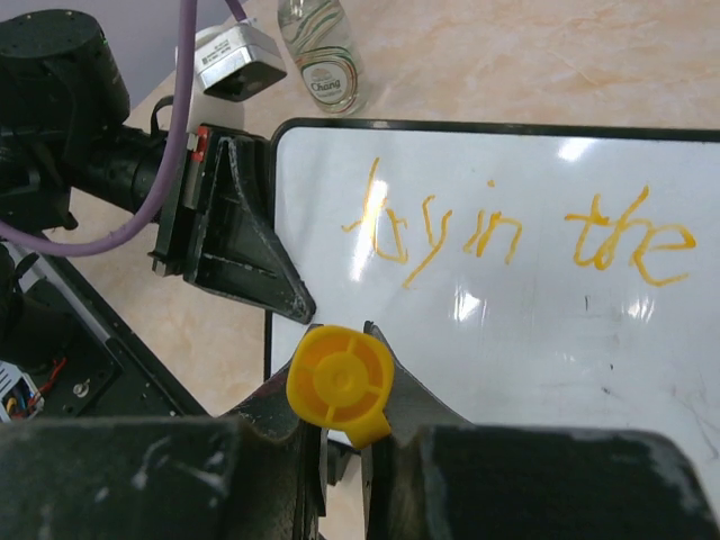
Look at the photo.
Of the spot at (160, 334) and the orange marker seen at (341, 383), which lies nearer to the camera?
The orange marker seen at (341, 383) is closer.
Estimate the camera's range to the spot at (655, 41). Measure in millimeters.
416 mm from the camera.
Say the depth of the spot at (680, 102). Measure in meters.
Looks like 0.376 m.
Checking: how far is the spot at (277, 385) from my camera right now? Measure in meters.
About 0.098 m.
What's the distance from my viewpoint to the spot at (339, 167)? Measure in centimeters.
It's 25.9 cm away.
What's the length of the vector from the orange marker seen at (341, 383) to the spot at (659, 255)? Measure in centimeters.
Roughly 18.2 cm in a straight line.
